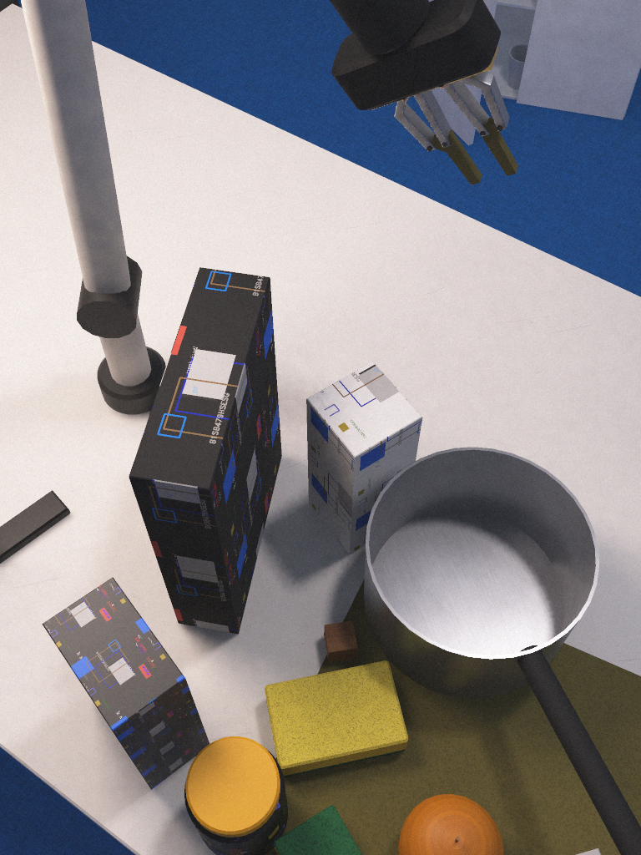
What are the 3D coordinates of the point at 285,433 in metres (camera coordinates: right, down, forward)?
(-0.038, 0.007, 1.024)

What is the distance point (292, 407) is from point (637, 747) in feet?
1.56

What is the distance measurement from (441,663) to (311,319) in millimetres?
458

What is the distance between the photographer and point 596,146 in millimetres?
2264

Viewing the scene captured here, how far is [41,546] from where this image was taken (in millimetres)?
953

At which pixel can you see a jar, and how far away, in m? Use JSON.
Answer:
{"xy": [237, 796], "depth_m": 0.715}

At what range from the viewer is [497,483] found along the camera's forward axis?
3.005ft

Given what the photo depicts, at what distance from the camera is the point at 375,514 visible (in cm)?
85.2

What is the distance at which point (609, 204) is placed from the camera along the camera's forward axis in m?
2.16

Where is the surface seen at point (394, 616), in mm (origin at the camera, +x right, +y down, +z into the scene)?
(61, 156, 793)

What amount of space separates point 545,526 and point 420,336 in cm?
28.5

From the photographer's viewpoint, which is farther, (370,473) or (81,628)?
(370,473)

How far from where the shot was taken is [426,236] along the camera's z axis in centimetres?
117.9

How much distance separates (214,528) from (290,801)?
270 millimetres

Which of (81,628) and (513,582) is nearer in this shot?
(81,628)

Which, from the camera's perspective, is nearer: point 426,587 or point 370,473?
point 370,473

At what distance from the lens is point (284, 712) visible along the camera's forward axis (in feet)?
2.72

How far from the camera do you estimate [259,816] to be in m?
0.71
